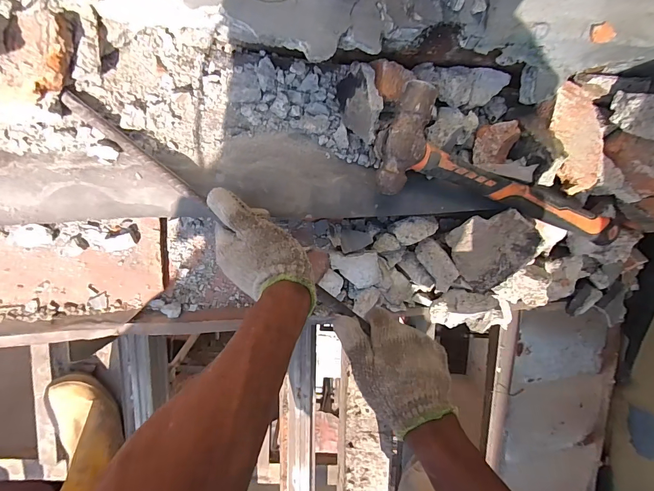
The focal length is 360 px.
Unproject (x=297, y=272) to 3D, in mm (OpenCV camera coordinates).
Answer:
(-28, 25, 342)

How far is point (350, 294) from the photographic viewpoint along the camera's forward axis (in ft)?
1.70

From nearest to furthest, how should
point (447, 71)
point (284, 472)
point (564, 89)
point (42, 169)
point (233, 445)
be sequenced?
point (233, 445) < point (42, 169) < point (447, 71) < point (564, 89) < point (284, 472)

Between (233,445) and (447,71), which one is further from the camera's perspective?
(447,71)

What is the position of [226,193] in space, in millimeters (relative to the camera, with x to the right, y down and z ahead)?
(-100, -52, 358)

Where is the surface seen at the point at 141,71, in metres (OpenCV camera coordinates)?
(-0.190, -0.178, 0.368)

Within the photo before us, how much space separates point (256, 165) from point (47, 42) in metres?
0.20

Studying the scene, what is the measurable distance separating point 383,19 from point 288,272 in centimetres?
26.3

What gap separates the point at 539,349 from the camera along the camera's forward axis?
73.6 cm

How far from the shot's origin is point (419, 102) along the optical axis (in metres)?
0.38

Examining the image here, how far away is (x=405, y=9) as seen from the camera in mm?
354

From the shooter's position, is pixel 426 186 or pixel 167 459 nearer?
pixel 167 459

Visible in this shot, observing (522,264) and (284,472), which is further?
(284,472)

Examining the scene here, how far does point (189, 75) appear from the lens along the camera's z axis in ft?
1.26

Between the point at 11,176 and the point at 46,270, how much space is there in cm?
10.7

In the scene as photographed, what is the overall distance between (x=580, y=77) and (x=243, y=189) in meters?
0.47

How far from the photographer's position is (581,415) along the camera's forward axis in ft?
2.67

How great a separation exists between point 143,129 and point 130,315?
0.22 m

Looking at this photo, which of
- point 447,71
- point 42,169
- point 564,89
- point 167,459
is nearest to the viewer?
point 167,459

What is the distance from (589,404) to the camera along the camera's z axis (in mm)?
821

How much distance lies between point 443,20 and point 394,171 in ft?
0.52

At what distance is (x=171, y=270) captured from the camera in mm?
448

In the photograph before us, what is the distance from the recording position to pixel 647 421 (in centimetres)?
79.5
